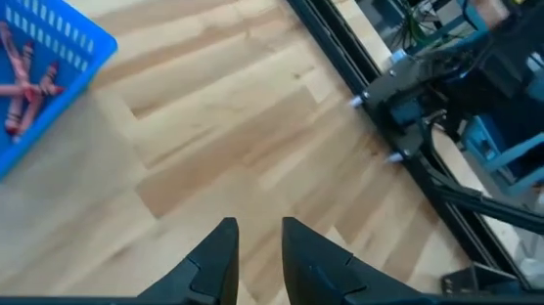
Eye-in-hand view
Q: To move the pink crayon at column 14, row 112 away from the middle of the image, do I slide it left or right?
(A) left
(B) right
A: A
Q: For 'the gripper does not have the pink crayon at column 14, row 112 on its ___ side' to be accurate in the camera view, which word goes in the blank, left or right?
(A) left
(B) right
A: B
